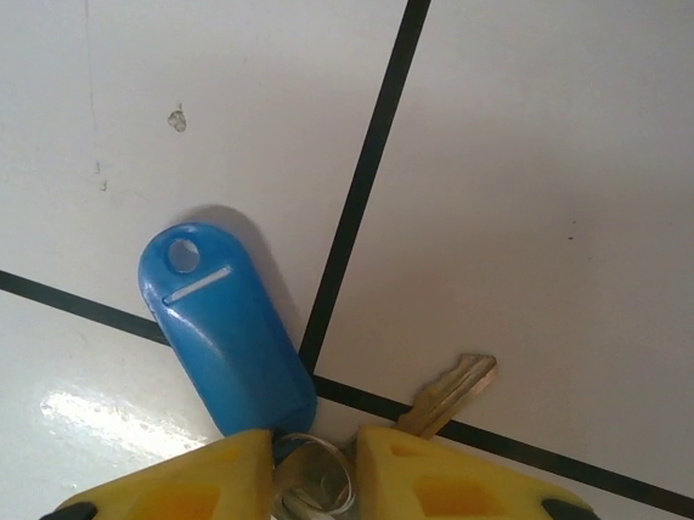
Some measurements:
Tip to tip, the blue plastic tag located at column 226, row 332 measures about 4.3 cm.
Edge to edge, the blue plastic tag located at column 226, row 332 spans 2.1 cm.
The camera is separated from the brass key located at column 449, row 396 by 9.1 cm.
